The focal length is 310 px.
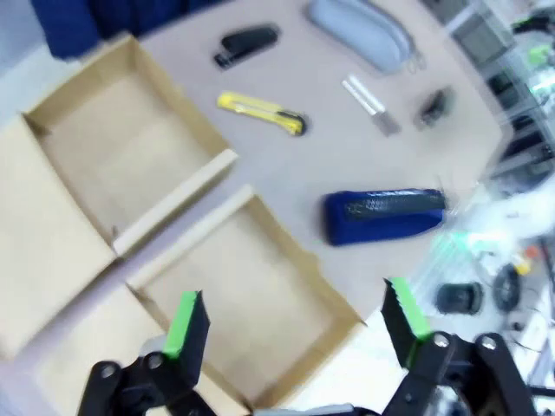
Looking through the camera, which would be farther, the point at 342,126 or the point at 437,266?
the point at 437,266

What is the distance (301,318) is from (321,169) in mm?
236

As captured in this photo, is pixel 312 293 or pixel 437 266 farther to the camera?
pixel 437 266

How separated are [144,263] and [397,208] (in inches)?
14.26

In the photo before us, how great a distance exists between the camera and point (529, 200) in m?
0.585

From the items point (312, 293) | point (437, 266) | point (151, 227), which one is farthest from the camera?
point (437, 266)

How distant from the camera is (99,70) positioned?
367 millimetres

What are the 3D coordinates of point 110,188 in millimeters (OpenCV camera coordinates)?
(-232, -34, 395)

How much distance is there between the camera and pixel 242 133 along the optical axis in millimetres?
472

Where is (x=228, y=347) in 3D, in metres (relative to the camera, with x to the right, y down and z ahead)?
(-0.068, 0.187, 0.407)

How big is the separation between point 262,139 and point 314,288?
23.8 centimetres

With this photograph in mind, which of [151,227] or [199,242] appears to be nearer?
[151,227]

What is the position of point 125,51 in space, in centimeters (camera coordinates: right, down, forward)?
(-21.9, -23.2, 37.5)

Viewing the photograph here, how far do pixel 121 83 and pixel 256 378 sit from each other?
49.0cm

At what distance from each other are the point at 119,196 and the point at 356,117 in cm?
42.2

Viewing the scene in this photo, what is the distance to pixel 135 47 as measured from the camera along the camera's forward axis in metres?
0.373

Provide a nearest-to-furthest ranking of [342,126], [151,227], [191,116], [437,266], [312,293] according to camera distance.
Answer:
[151,227], [191,116], [312,293], [342,126], [437,266]

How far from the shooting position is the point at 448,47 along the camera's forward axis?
76.4 cm

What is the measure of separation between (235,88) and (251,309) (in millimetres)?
344

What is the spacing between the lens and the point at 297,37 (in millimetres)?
545

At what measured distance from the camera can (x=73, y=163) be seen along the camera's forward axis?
1.251ft

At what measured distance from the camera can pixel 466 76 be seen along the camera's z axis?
0.715m

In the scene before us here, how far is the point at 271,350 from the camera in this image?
1.391 feet
